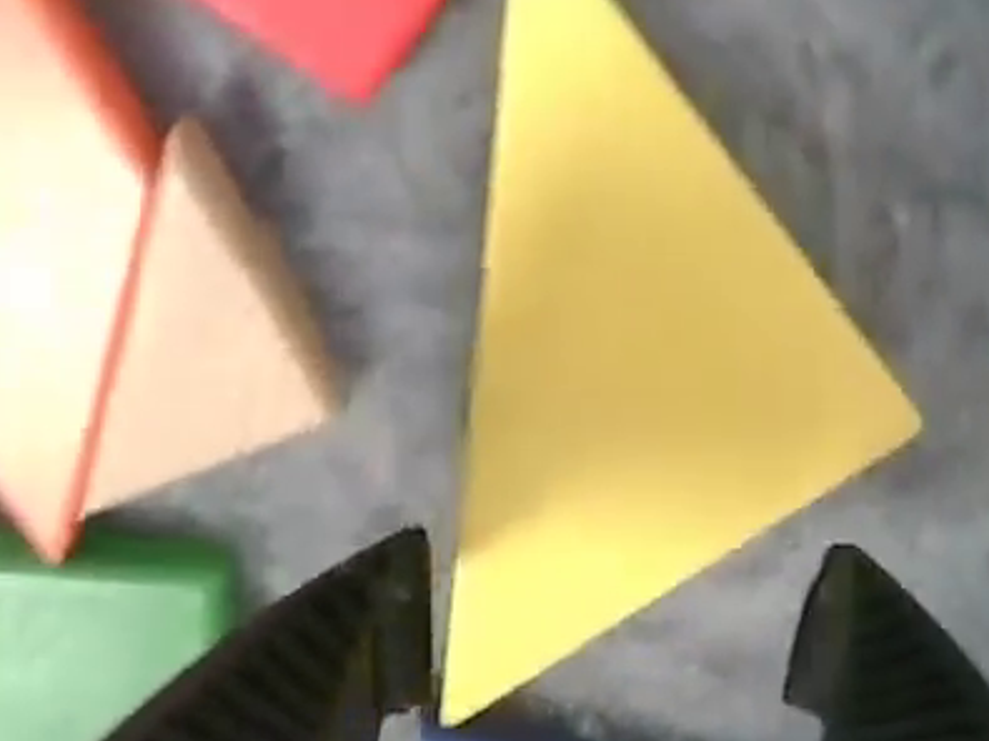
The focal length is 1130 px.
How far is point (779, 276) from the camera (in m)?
0.114
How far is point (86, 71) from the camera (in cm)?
10.7
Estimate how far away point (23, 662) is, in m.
0.134
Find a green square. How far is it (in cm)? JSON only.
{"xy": [46, 652], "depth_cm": 13.3}
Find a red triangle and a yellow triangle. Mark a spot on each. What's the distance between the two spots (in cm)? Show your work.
Red triangle: pixel (26, 148), depth ≈ 11.0 cm
Yellow triangle: pixel (677, 389), depth ≈ 11.9 cm
Offset in the image plane ≈ 6.8 cm
Depth offset = 11.9 − 11.0 = 0.9 cm
Straight-line distance = √(offset in the image plane² + depth offset²) = √(6.8² + 0.9²) = 6.9 cm
